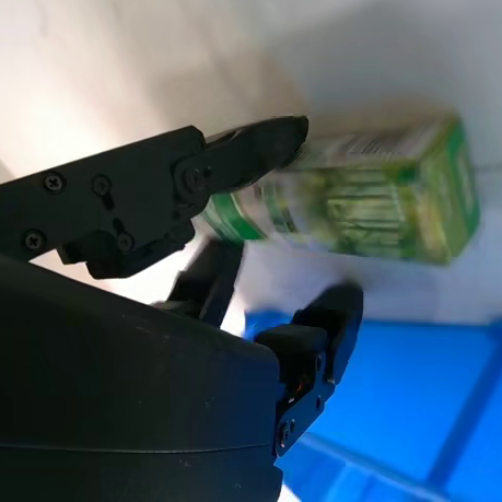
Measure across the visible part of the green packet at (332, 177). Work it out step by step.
Real span ~ 4.1 cm
Opposite edges: (327, 135), (343, 253)
Span in the image = sqrt((343 - 327)**2 + (253 - 135)**2) = 119 px
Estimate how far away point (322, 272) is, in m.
0.222
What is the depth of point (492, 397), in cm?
14.6
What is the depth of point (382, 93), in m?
0.134
